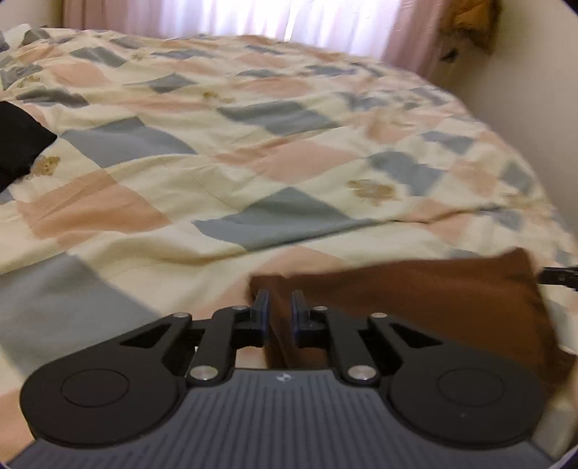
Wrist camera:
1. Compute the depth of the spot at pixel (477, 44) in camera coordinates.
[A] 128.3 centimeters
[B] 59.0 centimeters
A
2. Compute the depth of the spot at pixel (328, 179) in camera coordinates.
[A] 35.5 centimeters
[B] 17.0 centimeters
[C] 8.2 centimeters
A
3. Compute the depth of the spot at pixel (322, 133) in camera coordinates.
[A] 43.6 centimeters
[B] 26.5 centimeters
A
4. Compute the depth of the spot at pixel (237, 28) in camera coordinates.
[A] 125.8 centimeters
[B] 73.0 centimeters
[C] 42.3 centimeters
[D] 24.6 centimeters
A
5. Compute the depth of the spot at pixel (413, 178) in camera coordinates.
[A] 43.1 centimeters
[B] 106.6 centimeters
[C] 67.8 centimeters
A
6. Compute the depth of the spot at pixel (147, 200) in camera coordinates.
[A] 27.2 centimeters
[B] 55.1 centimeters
A
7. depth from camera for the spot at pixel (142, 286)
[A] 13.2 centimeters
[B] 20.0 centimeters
B
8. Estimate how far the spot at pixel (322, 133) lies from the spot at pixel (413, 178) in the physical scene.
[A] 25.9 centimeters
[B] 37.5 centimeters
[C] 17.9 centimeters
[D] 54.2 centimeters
C
